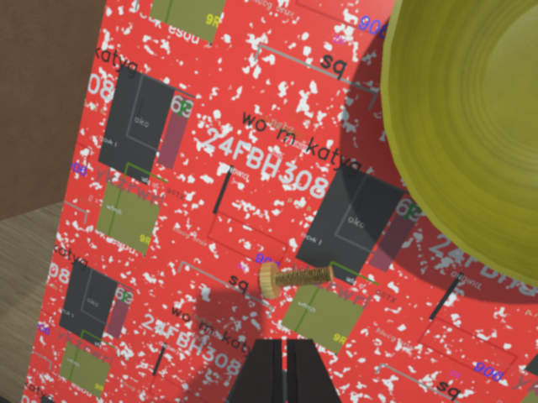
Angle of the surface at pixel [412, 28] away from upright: 28 degrees
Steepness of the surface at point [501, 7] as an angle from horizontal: 11 degrees
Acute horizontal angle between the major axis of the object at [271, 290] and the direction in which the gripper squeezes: 11 degrees
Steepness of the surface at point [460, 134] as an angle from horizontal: 34 degrees
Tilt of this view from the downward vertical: 20 degrees
